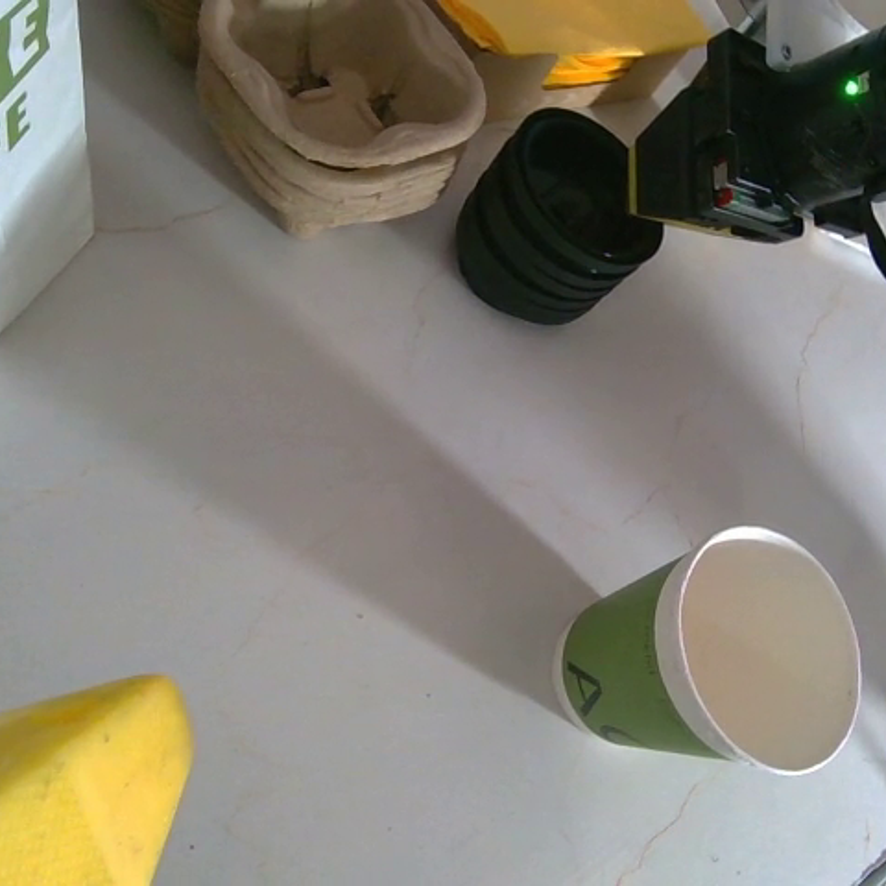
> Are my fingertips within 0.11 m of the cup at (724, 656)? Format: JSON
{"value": false}
